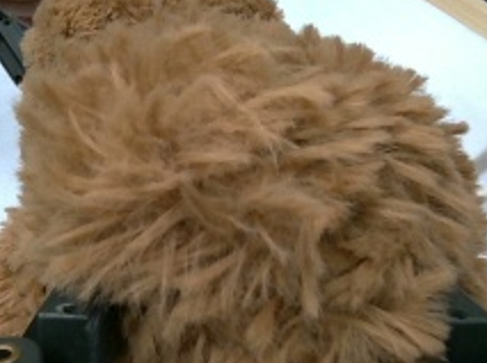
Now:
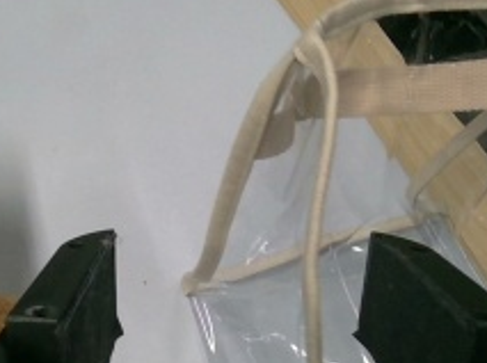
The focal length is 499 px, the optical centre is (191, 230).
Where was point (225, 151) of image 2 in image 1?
hidden
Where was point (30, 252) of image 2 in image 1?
hidden
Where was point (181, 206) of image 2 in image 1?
hidden
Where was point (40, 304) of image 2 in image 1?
on the gripper
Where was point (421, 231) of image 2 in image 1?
out of view
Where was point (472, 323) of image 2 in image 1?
on the gripper
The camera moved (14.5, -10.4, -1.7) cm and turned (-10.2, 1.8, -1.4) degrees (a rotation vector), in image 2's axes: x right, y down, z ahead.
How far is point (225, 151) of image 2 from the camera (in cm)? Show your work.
Same point in image 1: hidden, so can't triangulate
Depth: about 40.0 cm
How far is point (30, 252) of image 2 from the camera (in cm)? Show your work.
Same point in image 1: hidden, so can't triangulate
Depth: about 35.6 cm
